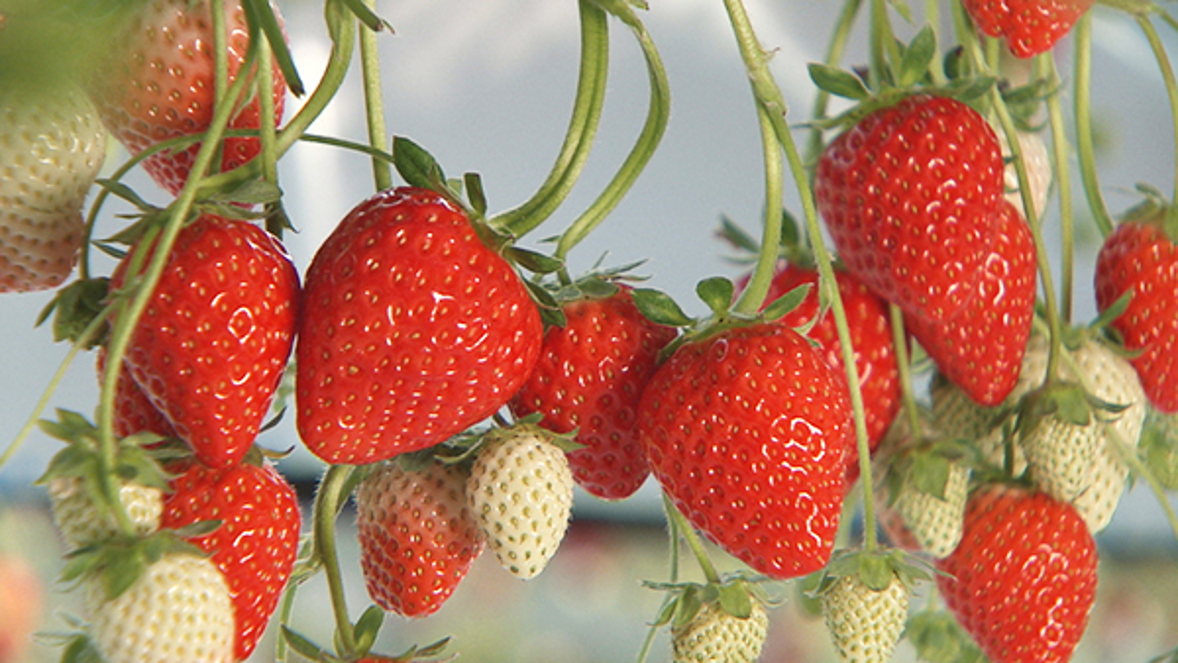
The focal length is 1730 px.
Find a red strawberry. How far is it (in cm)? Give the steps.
Location: (409, 330)
Edges: (350, 461), (460, 210)
Size in pixels = √((460 − 350)² + (461 − 210)²) = 274 px
Real size ≈ 4.4 cm
Depth = focal length × real size / size in pixels = 1730 × 4.4 / 274 = 27.8 cm
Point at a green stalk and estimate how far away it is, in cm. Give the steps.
Location: (1063, 187)
Edges: (1047, 53), (1067, 320)
Size in pixels = √((1067 − 1047)² + (320 − 53)²) = 268 px
Real size ≈ 5.6 cm
Depth = focal length × real size / size in pixels = 1730 × 5.6 / 268 = 36.1 cm
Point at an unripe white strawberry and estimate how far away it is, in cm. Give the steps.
Location: (521, 499)
Edges: (517, 428), (527, 577)
Size in pixels = √((527 − 517)² + (577 − 428)²) = 149 px
Real size ≈ 2.5 cm
Depth = focal length × real size / size in pixels = 1730 × 2.5 / 149 = 29.0 cm
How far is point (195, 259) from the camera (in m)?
0.27
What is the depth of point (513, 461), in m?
0.29
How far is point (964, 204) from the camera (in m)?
0.33
